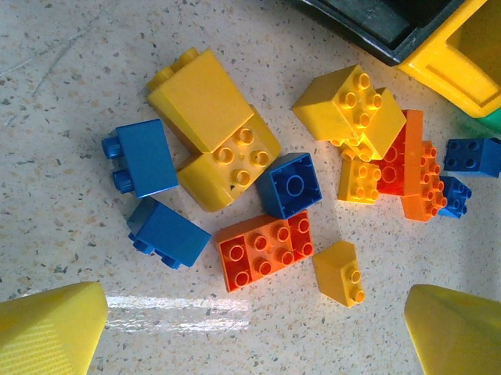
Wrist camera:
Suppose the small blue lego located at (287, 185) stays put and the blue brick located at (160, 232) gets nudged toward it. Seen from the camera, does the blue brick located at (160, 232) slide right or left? right
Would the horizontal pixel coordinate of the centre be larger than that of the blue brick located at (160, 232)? yes
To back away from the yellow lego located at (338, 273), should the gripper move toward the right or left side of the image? left
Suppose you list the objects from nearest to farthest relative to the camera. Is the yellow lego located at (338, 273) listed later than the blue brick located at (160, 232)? yes
